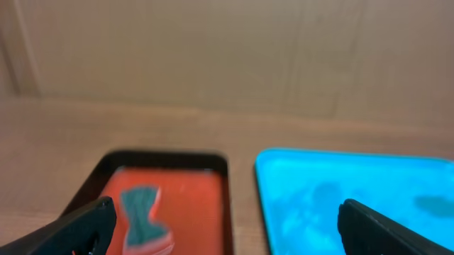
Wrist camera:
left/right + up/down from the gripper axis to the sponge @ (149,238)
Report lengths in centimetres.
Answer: Left by 8.1 centimetres, then down by 13.7 centimetres
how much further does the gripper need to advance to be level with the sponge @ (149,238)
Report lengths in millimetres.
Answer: About 94 millimetres
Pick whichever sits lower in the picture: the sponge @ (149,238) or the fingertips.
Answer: The sponge @ (149,238)
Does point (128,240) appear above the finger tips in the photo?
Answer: No
